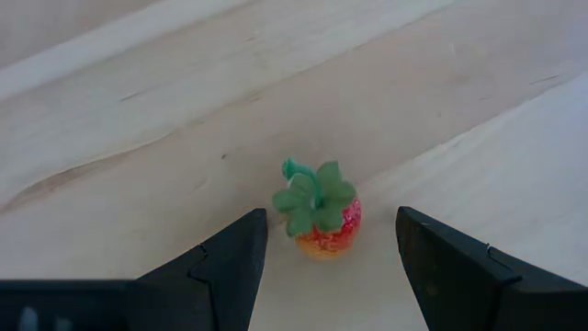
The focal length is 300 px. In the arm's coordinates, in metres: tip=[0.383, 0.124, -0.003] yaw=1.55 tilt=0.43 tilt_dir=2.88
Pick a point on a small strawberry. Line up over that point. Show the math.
Small strawberry: at (319, 203)
Going straight down, the gripper lands at: (324, 220)
Error right in the picture ≈ -0.003 m
Error up in the picture ≈ 0.007 m
Picture right, in the arm's axes = (cos(yaw), sin(yaw)) = (cos(1.55), sin(1.55)) = (0.021, 1.000)
Picture up, in the arm's axes = (-sin(yaw), cos(yaw)) = (-1.000, 0.021)
Move = error right * picture right + error up * picture up = -0.003 * (0.021, 1.000) + 0.007 * (-1.000, 0.021) = (-0.007, -0.003) m
Goal = tip + move = (0.383, 0.124) + (-0.007, -0.003) = (0.376, 0.121) m
Length of the move = sqrt((-0.007)^2 + (-0.003)^2) = 0.008 m
Lined up to begin with (within 0.02 m)? 0.008 < 0.02, so yes
